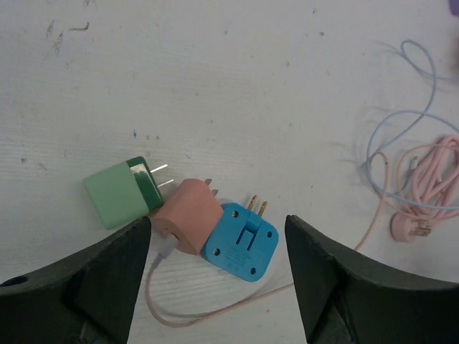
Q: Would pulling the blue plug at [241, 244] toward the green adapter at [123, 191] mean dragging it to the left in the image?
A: yes
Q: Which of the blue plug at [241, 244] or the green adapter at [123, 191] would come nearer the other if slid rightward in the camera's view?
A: the green adapter
